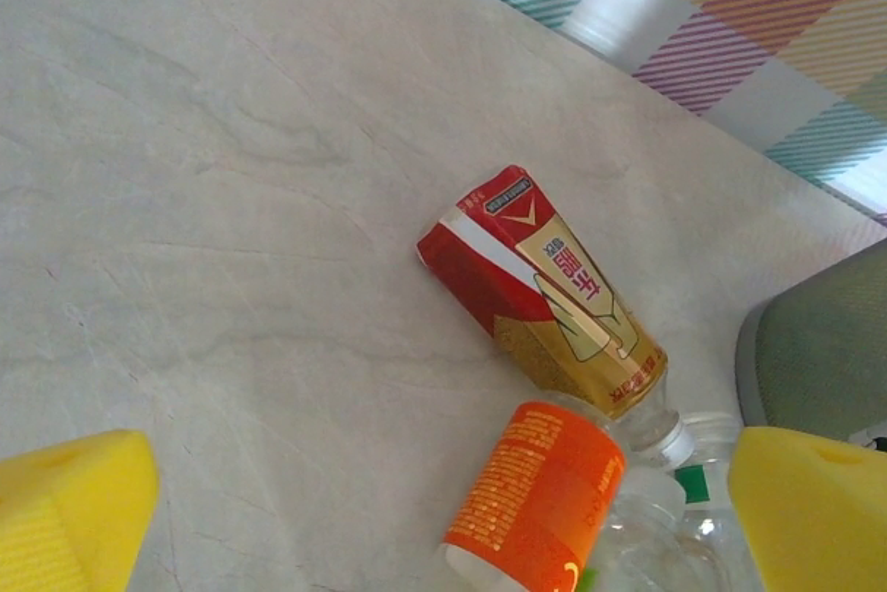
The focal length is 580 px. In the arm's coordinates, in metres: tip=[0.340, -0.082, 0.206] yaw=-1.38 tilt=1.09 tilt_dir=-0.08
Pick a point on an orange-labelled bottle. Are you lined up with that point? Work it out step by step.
Orange-labelled bottle: at (534, 497)
Where the gripper would land if lowered vertically: (234, 548)
Error right in the picture: about 0.110 m
Error up in the picture: about 0.020 m
Picture right, in the arm's axes = (cos(yaw), sin(yaw)) = (cos(-1.38), sin(-1.38)) = (0.190, -0.982)
Picture up, in the arm's axes = (-sin(yaw), cos(yaw)) = (0.982, 0.190)
Move = error right * picture right + error up * picture up = 0.110 * (0.190, -0.982) + 0.020 * (0.982, 0.190) = (0.041, -0.104) m
Goal = tip + move = (0.340, -0.082) + (0.041, -0.104) = (0.381, -0.186) m
Distance to move = sqrt(0.041^2 + (-0.104)^2) = 0.112 m
Lined up (within 0.02 m)? 0.112 >= 0.02, so no
